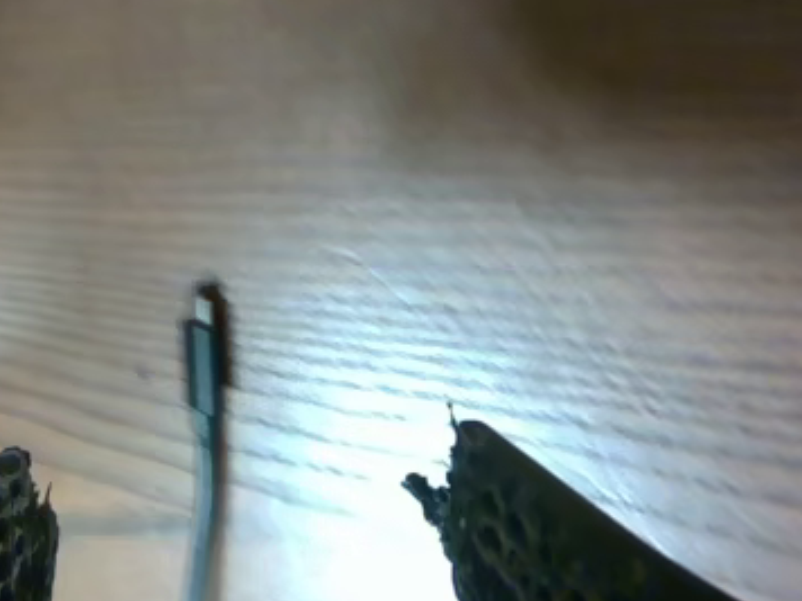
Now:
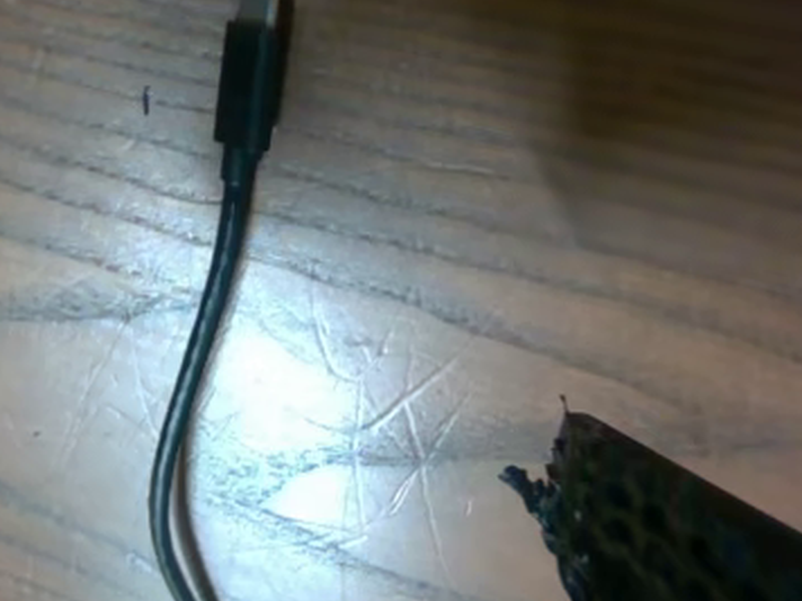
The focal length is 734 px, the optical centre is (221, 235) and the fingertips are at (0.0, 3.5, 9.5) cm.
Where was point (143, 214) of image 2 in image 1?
[158, 454]
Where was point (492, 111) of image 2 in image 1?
[382, 368]
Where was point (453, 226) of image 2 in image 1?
[375, 457]
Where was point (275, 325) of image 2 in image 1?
[261, 535]
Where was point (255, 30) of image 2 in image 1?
[192, 325]
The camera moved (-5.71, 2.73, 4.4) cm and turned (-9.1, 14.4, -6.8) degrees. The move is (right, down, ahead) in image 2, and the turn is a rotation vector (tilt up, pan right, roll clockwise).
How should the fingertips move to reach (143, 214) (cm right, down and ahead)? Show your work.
Match in image 1: (158, 454)
Lens distortion: small
Without the rotation = (158, 454) rotated by (9.1, -14.4, 6.8) degrees = (-50, 320)
Parallax in x = -50 - 143 = -193 px
Pixels from centre = -50 - 221 = -271 px
Depth = (focal length * move right - pixels from centre * move ahead) / parallax = (734 * (-5.71) - (-271) * 4.4) / (-193) = (-4191.14 - (-1192.4)) / (-193) = -2998.74 / (-193) = 15.5 cm
Right of the camera = (x - centre x) * depth / focal length = (143 - 221) * 15.5 / 734 = -1.6 cm
Down from the camera = (y - centre y) * depth / focal length = (214 - 235) * 15.5 / 734 = -0.4 cm
From the fingertips = (right, down, depth) - fingertips = (-1.6, -0.4, 15.5) - (0.0, 3.5, 9.5) = (-1.6, -3.9, 6.0) cm
Would closing now pinch that exact spot? no
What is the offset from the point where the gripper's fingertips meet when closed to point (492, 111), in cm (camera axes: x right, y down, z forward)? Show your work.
Match in image 1: (382, 368)
Lens distortion: small
Without the rotation = (382, 368) rotated by (9.1, -14.4, 6.8) degrees = (185, 255)
Parallax in x = 185 - 492 = -307 px
Pixels from centre = 185 - 221 = -36 px
Depth = (focal length * move right - pixels from centre * move ahead) / parallax = (734 * (-5.71) - (-36) * 4.4) / (-307) = (-4191.14 - (-158.4)) / (-307) = -4032.74 / (-307) = 13.1 cm
Right of the camera = (x - centre x) * depth / focal length = (492 - 221) * 13.1 / 734 = 4.8 cm
Down from the camera = (y - centre y) * depth / focal length = (111 - 235) * 13.1 / 734 = -2.2 cm
From the fingertips = (right, down, depth) - fingertips = (4.8, -2.2, 13.1) - (0.0, 3.5, 9.5) = (4.8, -5.7, 3.6) cm
Would closing now pinch that exact spot? no
